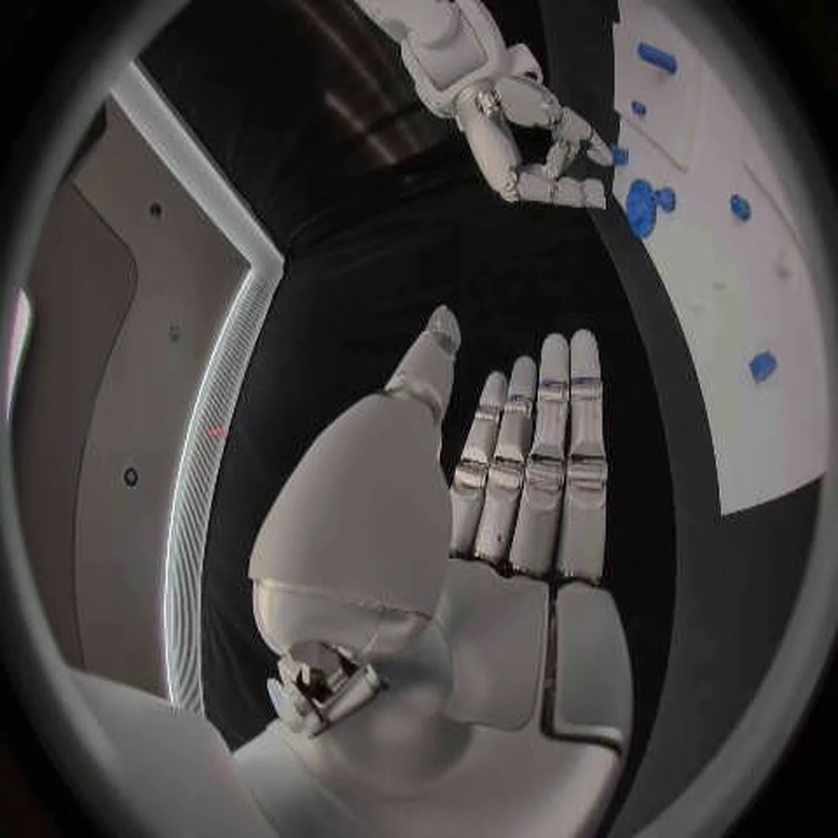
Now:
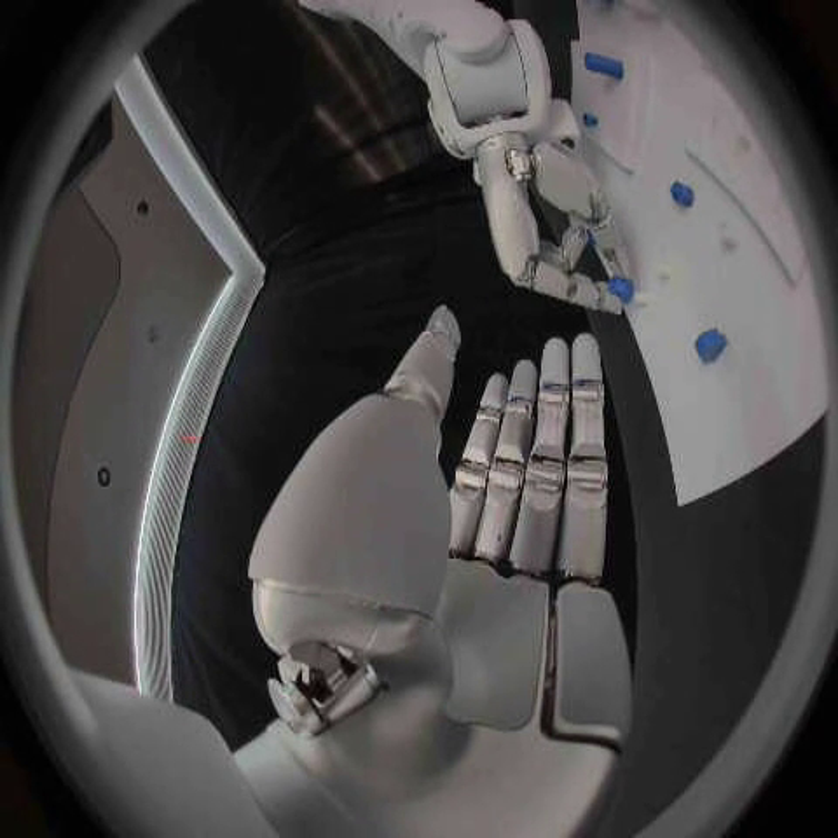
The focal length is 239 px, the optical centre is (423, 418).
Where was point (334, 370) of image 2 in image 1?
[360, 361]
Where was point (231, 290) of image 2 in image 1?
[250, 284]
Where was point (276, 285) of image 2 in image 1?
[296, 275]
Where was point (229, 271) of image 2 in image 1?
[248, 264]
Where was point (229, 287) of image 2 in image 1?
[248, 280]
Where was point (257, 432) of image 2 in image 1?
[283, 425]
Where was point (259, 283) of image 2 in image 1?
[278, 275]
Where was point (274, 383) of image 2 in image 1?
[299, 375]
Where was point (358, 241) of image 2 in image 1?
[378, 226]
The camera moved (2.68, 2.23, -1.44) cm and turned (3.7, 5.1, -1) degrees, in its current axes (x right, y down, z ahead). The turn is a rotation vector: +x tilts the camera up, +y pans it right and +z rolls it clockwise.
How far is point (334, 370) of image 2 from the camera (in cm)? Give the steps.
In image 1: (360, 361)
Lens distortion: too large to triangulate
Estimated depth ≈ 82.3 cm
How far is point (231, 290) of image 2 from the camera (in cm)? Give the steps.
In image 1: (250, 284)
Lens distortion: too large to triangulate
Estimated depth ≈ 108.5 cm
